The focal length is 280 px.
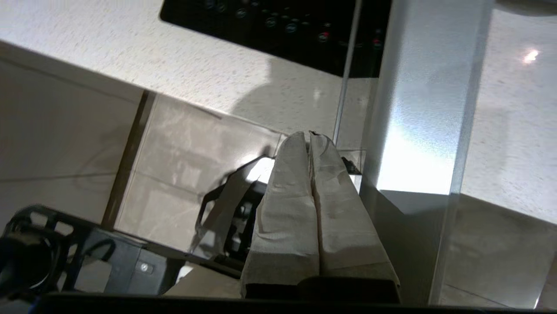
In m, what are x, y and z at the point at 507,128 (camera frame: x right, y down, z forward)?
(0.292, -0.037, 0.355)

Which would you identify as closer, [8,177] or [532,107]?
[532,107]

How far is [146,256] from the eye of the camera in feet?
1.43

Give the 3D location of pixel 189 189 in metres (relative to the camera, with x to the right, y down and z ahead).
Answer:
(-0.407, 0.145, 1.254)

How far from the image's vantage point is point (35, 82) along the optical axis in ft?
2.54

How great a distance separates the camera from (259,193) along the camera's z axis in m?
0.98

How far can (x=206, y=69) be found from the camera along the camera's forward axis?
39.6 centimetres

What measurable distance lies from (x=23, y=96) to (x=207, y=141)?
622mm

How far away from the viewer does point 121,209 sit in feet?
4.25

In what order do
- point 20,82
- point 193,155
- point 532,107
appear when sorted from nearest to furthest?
point 532,107 → point 20,82 → point 193,155

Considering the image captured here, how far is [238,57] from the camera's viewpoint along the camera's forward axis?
0.39 meters

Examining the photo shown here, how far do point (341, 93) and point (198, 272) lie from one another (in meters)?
0.33

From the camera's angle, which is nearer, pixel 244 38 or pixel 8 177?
pixel 244 38

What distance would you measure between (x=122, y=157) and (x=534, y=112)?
4.257ft

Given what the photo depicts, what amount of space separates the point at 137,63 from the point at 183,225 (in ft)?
3.24

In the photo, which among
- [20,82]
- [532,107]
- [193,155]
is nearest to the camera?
[532,107]

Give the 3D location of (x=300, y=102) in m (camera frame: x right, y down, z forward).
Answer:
(0.028, -0.074, 0.379)

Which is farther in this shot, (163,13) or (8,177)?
(8,177)

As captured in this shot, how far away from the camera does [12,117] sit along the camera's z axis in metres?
0.73

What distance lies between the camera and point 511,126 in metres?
0.35

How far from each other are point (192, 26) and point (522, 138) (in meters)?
0.47

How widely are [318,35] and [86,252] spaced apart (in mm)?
481

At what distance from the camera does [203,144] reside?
1237mm
